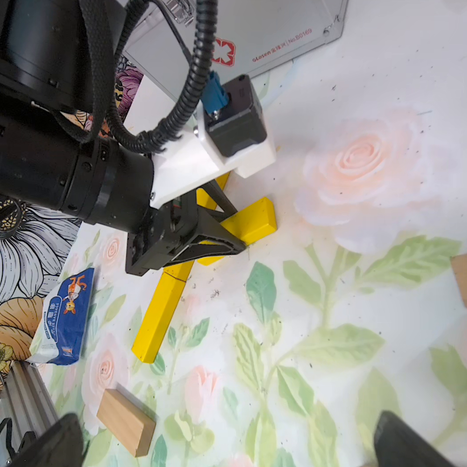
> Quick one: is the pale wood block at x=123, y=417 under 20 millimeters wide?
no
